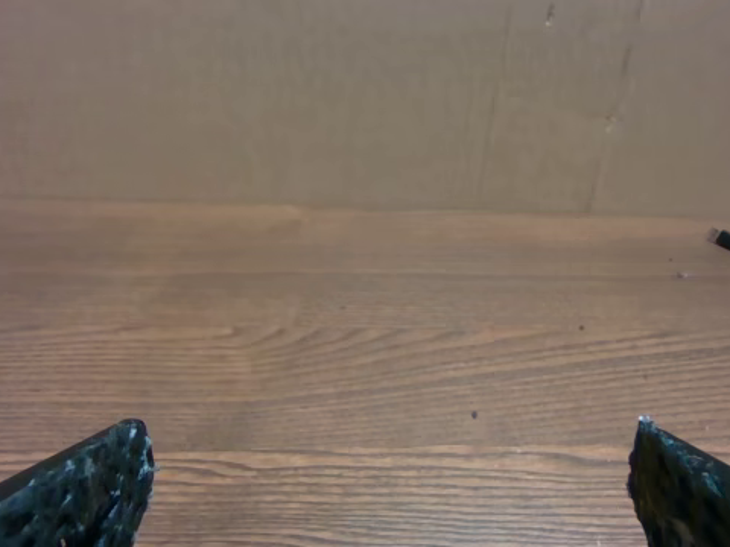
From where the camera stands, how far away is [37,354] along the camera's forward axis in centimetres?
37.4

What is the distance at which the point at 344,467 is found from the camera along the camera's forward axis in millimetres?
290

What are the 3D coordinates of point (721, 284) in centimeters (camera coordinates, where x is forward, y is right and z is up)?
(47.9, 36.6, -1.2)

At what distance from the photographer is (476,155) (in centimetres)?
59.5

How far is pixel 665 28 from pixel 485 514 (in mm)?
550

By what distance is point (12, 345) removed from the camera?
0.382 m

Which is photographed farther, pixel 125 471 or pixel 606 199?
pixel 606 199

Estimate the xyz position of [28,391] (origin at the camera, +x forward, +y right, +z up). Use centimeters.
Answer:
(34.2, -22.3, -7.8)

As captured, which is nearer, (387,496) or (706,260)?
(387,496)

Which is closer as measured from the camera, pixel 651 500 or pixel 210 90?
pixel 651 500

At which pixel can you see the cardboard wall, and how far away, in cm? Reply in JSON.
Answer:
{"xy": [292, 91], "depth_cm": 56.4}

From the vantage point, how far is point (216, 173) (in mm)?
609

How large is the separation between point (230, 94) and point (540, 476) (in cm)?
49.7

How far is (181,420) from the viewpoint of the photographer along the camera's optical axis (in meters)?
0.321

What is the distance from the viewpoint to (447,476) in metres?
0.285

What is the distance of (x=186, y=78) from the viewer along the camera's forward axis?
0.558m

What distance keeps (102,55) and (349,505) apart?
53.2 centimetres

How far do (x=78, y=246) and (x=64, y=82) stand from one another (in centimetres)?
19.3
